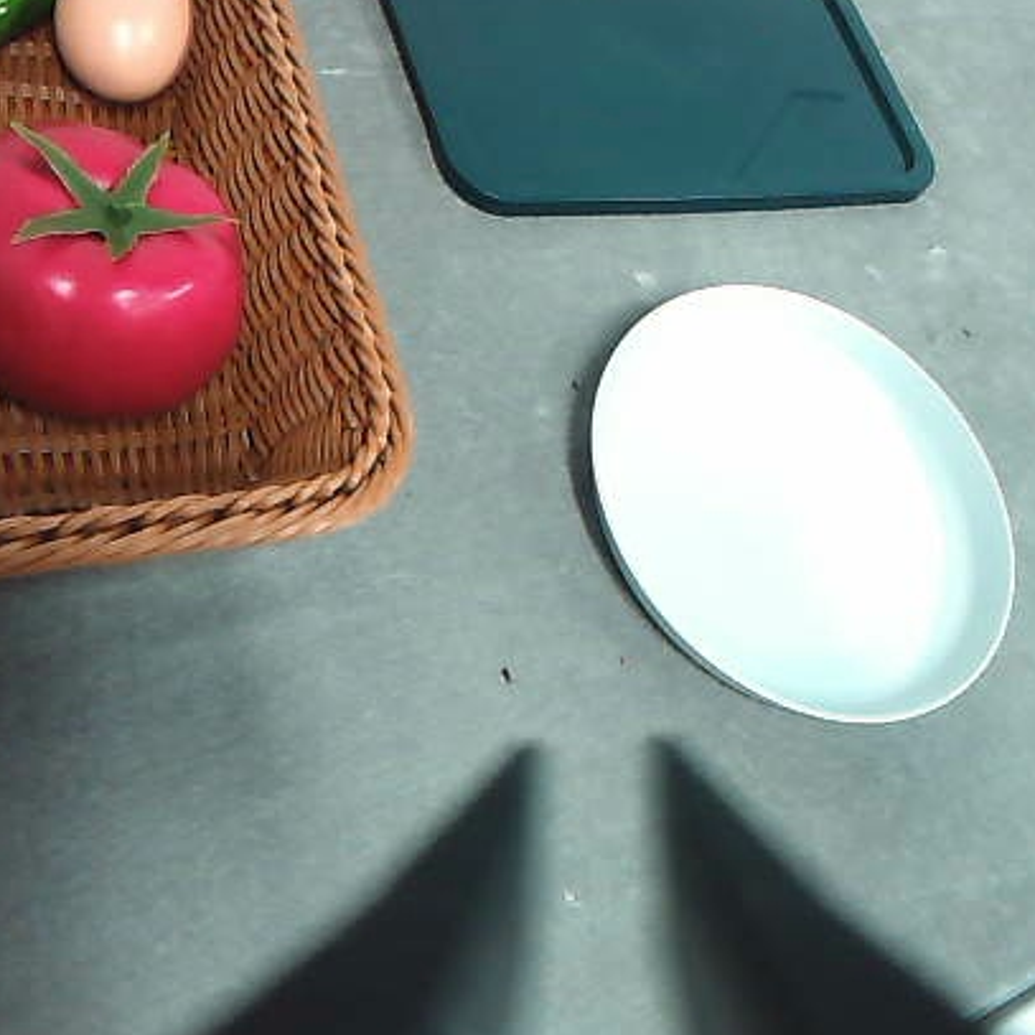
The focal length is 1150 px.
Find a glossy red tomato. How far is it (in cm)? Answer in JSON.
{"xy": [108, 321], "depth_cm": 30.3}
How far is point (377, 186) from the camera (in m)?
0.454
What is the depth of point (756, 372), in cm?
48.3
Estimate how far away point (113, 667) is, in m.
0.335
